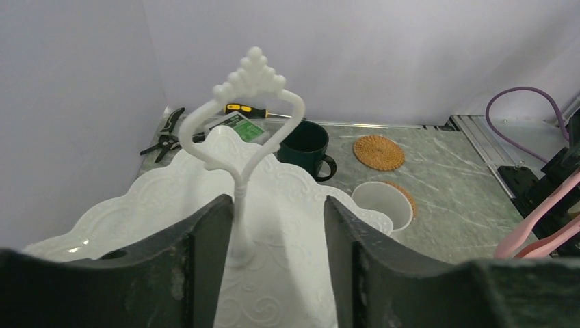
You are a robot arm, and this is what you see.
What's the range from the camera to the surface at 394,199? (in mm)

Its depth is about 439 mm.

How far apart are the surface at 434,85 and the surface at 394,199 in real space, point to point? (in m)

I get 0.394 m.

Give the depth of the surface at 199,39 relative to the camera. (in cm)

59.2 cm, roughly.

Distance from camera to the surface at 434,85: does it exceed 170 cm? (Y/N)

N

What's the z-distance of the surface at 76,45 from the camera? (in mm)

About 366 mm.

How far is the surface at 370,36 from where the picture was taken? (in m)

0.601 m.

